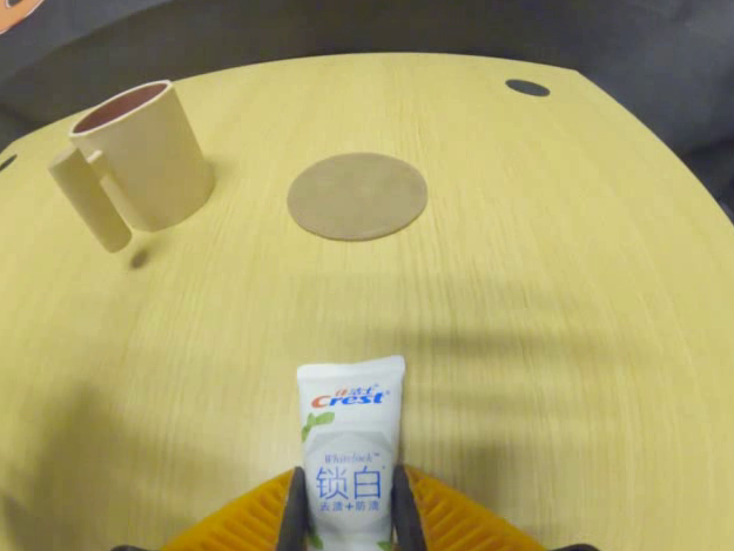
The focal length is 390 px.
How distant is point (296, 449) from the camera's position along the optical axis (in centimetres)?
14.4

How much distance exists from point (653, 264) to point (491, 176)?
0.440 ft

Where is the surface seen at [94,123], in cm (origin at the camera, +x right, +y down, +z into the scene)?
(-18.8, -12.8, 19.6)

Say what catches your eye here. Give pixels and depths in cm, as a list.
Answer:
- white toothpaste tube (351, 430): 13.3 cm

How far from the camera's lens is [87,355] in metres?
0.175

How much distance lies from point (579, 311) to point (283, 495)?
17.4cm

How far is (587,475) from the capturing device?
0.127 metres

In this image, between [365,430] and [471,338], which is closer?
[365,430]

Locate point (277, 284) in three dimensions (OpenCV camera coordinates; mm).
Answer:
(-48, 5, 201)

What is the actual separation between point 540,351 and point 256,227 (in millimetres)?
183

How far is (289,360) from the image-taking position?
0.172m

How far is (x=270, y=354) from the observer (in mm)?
174

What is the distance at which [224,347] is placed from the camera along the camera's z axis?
0.178 metres

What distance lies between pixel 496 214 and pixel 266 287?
149 millimetres

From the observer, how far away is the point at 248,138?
0.305 metres

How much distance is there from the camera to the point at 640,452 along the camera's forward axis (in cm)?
12.9

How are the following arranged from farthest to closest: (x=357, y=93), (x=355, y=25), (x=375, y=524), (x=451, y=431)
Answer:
(x=355, y=25) → (x=357, y=93) → (x=451, y=431) → (x=375, y=524)

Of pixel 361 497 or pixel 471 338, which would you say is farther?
pixel 471 338
